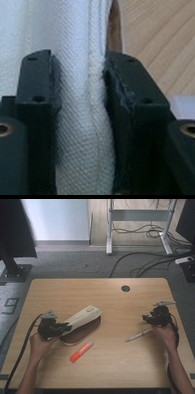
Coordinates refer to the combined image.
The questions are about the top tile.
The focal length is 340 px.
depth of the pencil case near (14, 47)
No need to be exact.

About 0.18 meters

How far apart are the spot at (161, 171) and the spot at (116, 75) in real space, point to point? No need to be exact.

About 0.03 meters

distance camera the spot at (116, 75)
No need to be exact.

About 0.10 meters

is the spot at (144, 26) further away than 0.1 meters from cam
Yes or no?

Yes

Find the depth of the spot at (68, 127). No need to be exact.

About 0.10 meters

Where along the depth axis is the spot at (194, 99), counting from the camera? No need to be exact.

About 0.21 meters

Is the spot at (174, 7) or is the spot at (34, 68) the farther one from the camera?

The spot at (174, 7)

